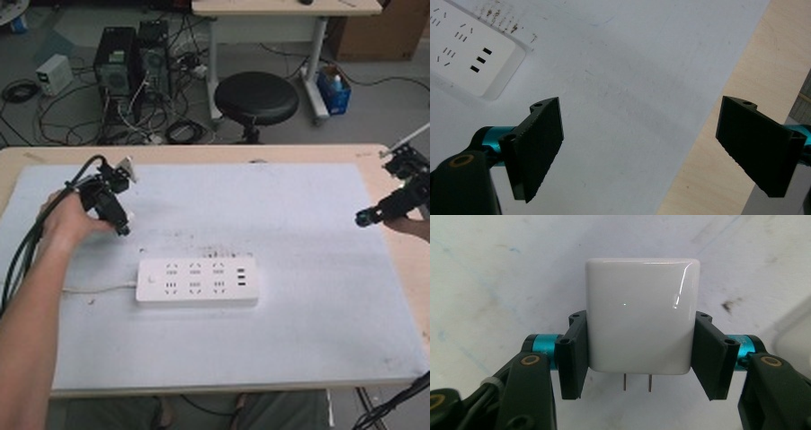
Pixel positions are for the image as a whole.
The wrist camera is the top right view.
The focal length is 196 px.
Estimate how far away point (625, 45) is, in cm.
28.8
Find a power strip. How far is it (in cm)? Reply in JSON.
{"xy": [466, 57], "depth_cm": 25.2}
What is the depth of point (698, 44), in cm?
29.1
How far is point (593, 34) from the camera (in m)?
0.289
